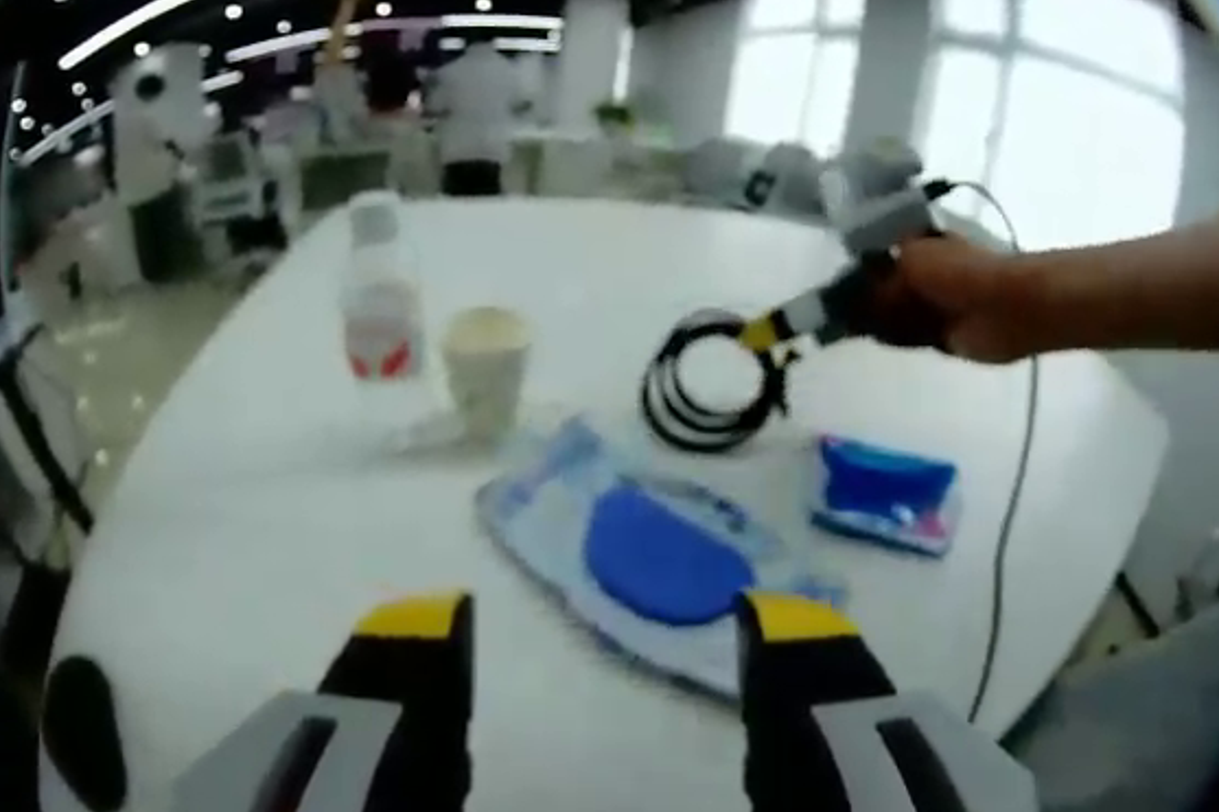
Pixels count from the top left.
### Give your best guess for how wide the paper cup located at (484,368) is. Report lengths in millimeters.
53

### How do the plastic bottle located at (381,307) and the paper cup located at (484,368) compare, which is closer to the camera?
plastic bottle

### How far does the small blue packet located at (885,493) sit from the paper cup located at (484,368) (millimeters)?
306

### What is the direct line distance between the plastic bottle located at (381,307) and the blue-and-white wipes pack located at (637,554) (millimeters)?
207

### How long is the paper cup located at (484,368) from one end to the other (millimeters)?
96

